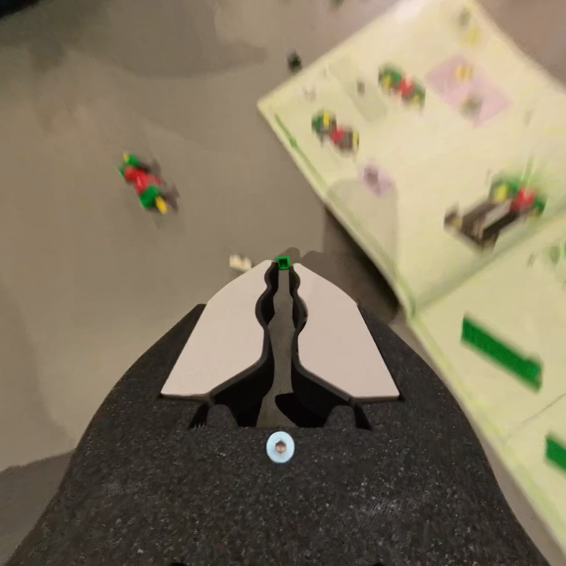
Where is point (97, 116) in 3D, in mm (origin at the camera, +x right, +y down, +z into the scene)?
(-142, -128, 182)

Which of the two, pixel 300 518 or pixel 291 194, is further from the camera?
pixel 291 194

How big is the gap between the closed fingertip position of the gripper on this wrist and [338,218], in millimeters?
64

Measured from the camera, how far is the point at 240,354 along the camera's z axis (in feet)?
0.243

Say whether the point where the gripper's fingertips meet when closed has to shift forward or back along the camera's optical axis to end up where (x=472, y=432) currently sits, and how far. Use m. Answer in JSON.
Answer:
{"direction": "back", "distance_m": 0.087}

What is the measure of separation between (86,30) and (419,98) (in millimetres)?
261

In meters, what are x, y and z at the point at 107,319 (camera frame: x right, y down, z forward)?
(-0.129, 0.027, 0.175)

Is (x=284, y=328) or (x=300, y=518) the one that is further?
(x=284, y=328)

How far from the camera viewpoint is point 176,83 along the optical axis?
0.182 m

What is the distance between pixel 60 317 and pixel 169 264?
9.0 cm

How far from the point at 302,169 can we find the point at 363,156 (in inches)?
1.77

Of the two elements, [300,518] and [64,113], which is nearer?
[300,518]

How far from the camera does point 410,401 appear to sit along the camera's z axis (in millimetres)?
62

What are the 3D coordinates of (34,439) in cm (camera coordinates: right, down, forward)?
(-18.0, 11.3, 17.1)

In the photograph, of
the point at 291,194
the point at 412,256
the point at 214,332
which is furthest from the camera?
the point at 291,194

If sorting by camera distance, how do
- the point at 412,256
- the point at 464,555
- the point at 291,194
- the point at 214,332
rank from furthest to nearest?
1. the point at 291,194
2. the point at 412,256
3. the point at 214,332
4. the point at 464,555

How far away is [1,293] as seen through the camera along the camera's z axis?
6.98 inches

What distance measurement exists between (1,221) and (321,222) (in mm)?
242

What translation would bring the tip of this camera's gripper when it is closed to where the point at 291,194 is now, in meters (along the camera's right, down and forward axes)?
(0.006, -0.057, 0.033)

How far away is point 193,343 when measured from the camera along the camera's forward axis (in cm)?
7.8

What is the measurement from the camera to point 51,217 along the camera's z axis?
17.9cm

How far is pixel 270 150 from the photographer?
0.178m

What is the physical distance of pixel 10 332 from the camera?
0.576 ft

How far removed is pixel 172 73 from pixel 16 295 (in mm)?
205

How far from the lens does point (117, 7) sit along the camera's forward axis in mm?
186

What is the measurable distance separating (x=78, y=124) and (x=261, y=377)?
24.0 cm

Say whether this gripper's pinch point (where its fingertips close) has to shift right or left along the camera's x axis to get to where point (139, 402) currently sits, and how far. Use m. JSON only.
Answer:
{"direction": "left", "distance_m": 0.037}
